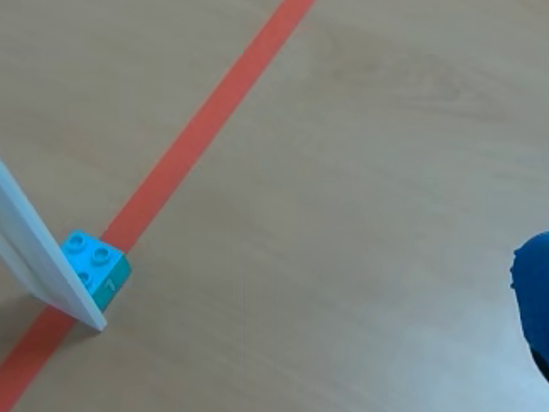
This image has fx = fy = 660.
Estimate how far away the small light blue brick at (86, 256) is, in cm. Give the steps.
Real size ≈ 3.9 cm
Opposite edges: (67, 237), (119, 289)
Size in the image = sqrt((119 - 67)^2 + (289 - 237)^2) = 74 px
Distance from the camera = focal length * real size / size in the image = 660 * 3.9 / 74 = 34.8 cm
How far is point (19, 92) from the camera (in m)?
0.43
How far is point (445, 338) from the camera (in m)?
0.34
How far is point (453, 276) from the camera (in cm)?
35.6
